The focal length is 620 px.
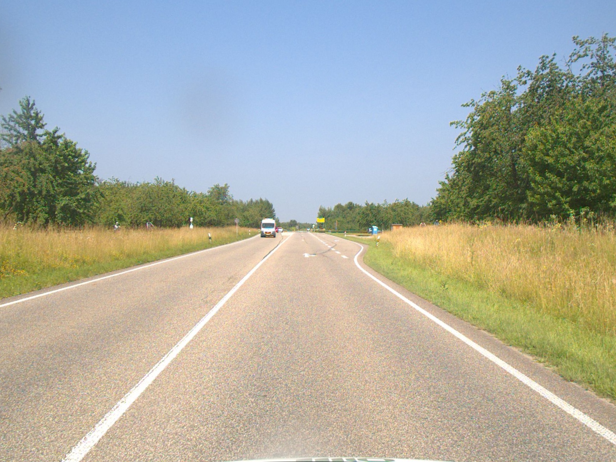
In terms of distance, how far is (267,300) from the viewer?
1305 cm

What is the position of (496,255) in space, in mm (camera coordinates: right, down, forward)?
(5030, 633, 16561)

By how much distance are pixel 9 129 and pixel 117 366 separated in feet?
132

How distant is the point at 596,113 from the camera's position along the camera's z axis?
1255 inches

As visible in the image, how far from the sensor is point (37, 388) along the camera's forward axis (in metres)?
5.89

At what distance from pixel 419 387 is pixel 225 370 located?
6.80 ft

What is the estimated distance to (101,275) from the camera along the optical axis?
18900 millimetres

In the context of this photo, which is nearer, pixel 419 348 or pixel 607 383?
pixel 607 383

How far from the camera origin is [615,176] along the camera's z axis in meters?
27.7

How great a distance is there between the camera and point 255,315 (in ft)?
35.5

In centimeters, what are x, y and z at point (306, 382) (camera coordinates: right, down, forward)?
(-2, 148, 637)

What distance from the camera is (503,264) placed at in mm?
15578

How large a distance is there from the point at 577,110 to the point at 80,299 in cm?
2777

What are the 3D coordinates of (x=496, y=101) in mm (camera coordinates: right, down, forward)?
(12879, -8460, 42396)

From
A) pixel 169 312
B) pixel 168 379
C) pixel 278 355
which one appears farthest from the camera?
pixel 169 312

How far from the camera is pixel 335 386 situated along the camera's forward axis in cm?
600

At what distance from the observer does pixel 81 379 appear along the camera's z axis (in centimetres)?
625

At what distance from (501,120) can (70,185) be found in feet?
98.8

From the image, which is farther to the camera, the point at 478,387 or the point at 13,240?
the point at 13,240

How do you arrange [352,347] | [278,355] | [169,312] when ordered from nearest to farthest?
1. [278,355]
2. [352,347]
3. [169,312]

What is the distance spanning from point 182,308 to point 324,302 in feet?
9.62

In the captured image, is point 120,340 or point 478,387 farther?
point 120,340

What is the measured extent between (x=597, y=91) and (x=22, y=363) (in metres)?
37.1
